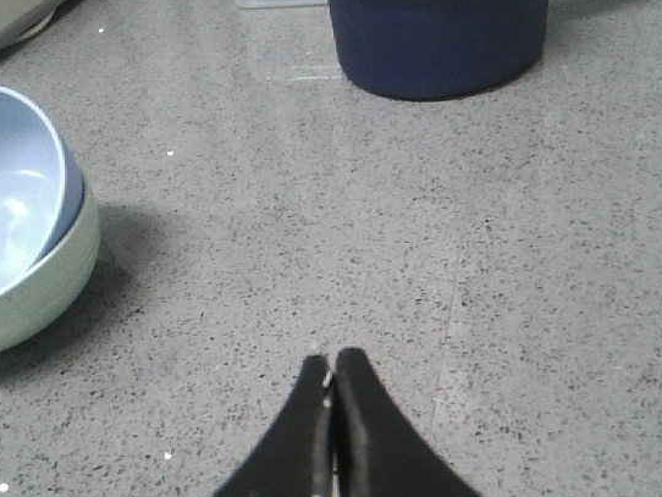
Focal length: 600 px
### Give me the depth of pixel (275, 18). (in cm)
I'd estimate 56.1 cm.

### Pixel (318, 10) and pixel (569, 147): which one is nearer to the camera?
The nearer one is pixel (569, 147).

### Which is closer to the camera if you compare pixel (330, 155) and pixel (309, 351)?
Pixel (309, 351) is closer to the camera.

